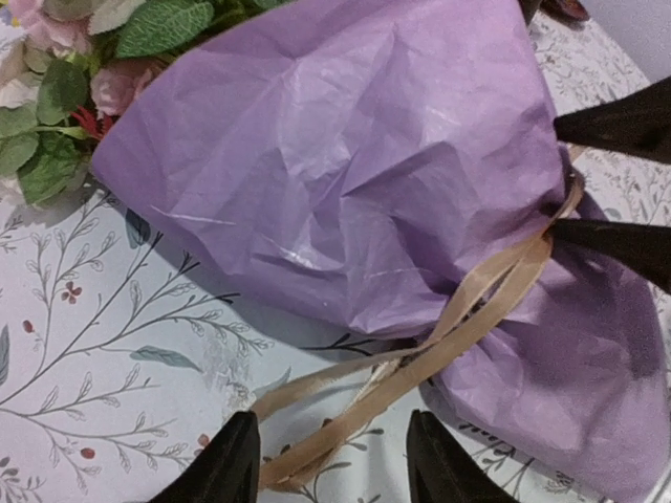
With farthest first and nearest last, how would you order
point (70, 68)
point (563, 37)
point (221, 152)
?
point (563, 37), point (70, 68), point (221, 152)

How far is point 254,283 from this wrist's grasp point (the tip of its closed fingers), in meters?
0.05

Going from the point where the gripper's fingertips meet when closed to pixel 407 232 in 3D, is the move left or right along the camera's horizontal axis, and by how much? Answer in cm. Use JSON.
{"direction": "right", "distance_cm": 2.3}

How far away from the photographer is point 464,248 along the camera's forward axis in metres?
0.11

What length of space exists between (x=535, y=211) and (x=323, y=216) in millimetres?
78

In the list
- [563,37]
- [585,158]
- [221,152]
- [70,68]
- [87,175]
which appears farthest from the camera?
[563,37]

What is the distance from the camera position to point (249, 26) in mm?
93

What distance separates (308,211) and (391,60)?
2.09 inches

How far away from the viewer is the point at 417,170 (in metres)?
0.10

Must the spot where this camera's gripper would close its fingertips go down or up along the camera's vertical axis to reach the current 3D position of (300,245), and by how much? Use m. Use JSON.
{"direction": "up", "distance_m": 0.052}

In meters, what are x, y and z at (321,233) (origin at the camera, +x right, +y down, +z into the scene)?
(-0.003, -0.004, 0.106)

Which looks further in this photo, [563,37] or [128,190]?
[563,37]

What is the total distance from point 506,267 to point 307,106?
88 millimetres

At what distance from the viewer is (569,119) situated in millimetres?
116

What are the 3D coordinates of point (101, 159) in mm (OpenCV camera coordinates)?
(-97, -37, 126)

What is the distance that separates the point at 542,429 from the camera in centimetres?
11.3

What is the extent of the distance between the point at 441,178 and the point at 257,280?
6.6 cm

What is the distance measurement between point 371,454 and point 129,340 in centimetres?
12.4

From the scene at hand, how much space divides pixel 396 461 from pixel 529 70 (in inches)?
6.70

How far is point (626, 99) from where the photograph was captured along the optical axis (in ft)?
0.31

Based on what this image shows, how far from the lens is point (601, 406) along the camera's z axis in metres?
0.11

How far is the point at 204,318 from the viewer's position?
0.16m

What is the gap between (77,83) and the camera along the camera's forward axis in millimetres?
136

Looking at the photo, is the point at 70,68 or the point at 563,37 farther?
the point at 563,37

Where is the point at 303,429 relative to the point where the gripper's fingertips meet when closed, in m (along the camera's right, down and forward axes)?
(-0.013, 0.029, 0.051)

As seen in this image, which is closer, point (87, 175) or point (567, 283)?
point (567, 283)

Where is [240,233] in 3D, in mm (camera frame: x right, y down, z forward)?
(-29, -4, 110)
